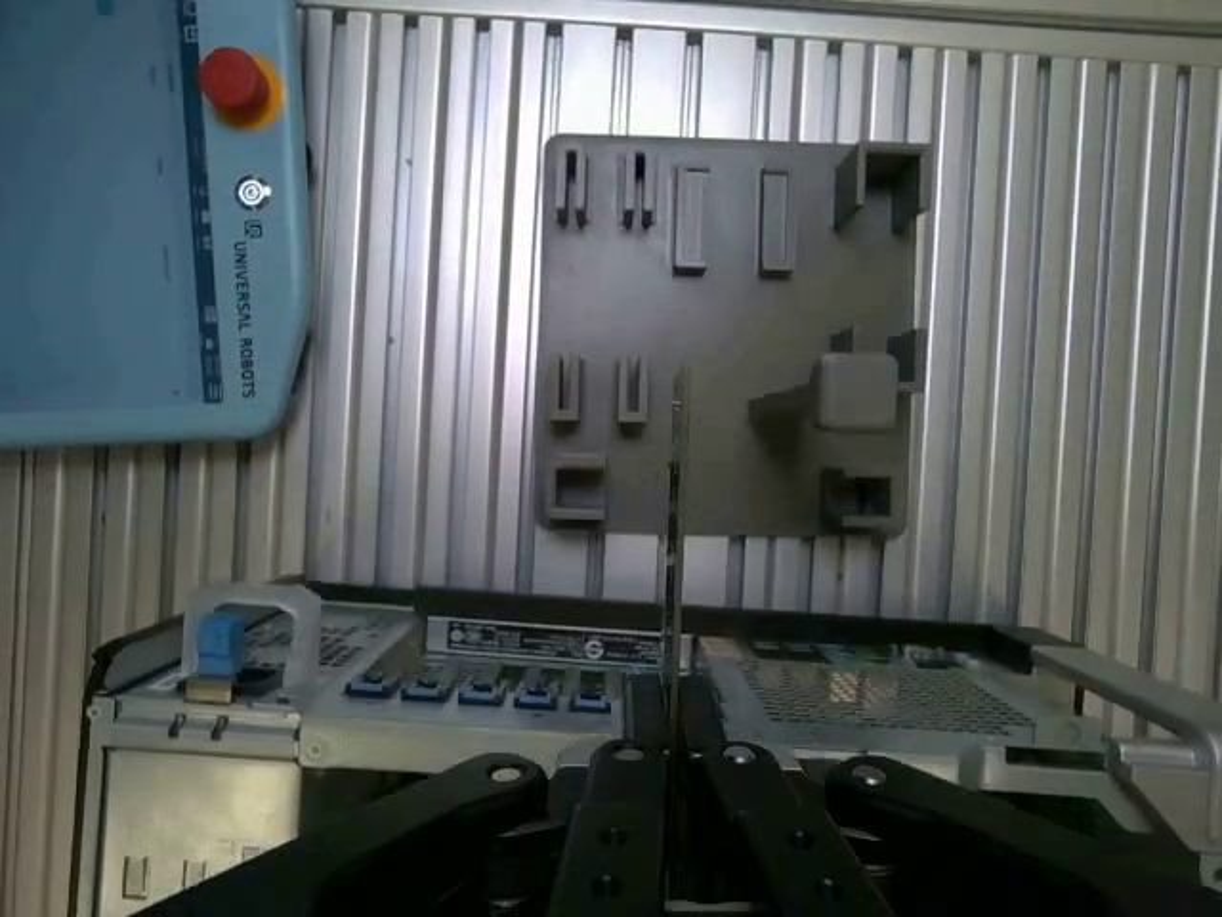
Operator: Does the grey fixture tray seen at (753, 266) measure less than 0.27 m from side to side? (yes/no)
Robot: yes
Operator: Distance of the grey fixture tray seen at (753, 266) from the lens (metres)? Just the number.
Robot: 0.41
